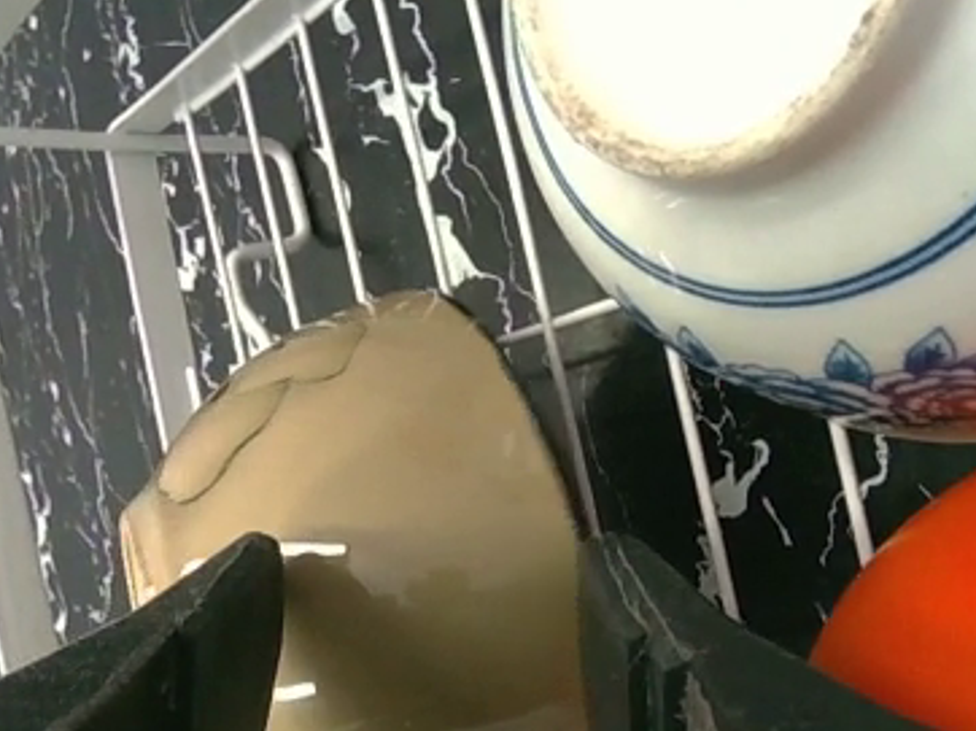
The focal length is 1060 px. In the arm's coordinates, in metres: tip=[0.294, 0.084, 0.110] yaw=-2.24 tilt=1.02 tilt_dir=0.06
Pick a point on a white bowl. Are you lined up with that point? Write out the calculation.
White bowl: pixel (934, 87)
Where the gripper would land if it went straight down: (432, 552)
Error right in the image ≈ 0.066 m
Error up in the image ≈ 0.057 m
Image right, in the arm's axes = (cos(yaw), sin(yaw)) = (cos(-2.24), sin(-2.24)) = (-0.620, -0.784)
Image up, in the arm's axes = (-sin(yaw), cos(yaw)) = (0.784, -0.620)
Move = error right * image right + error up * image up = 0.066 * (-0.620, -0.784) + 0.057 * (0.784, -0.620) = (0.004, -0.087) m
Target = tip + move = (0.294, 0.084) + (0.004, -0.087) = (0.298, -0.003) m
Length of the move = sqrt(0.004^2 + (-0.087)^2) = 0.087 m
Lined up (within 0.02 m)? 0.087 >= 0.02, so no
